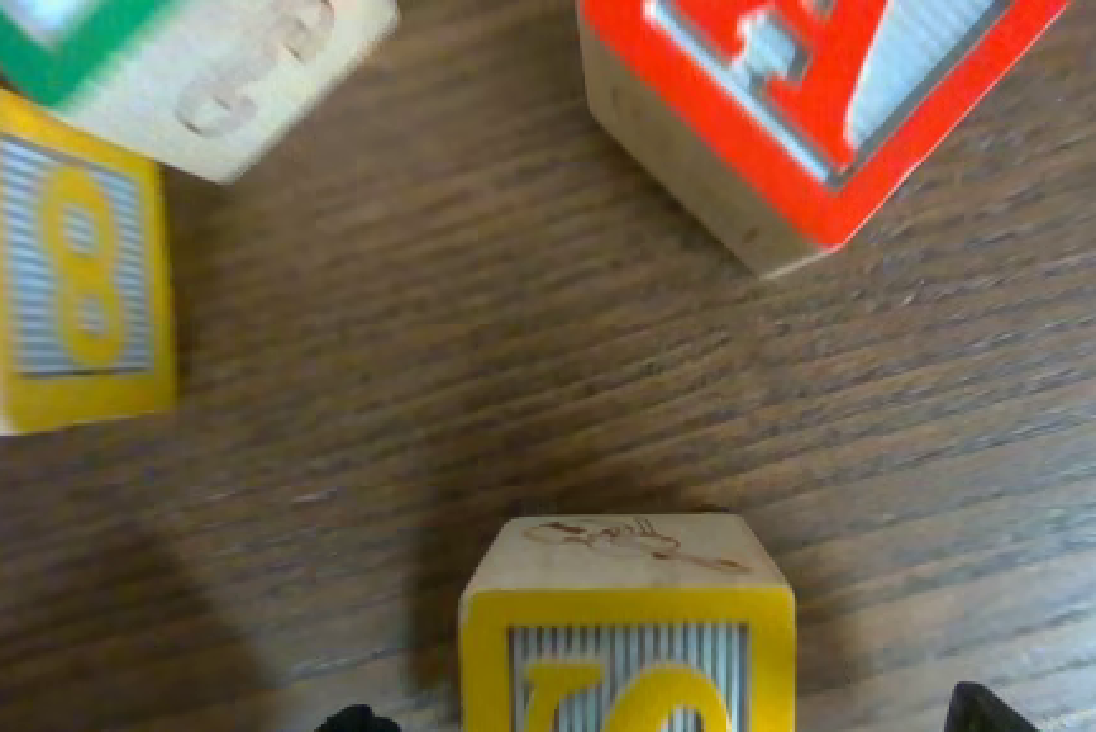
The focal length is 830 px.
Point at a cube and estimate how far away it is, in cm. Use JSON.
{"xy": [626, 609], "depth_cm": 7.4}
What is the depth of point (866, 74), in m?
0.068
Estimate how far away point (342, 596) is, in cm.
10.6
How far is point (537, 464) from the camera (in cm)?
10.4
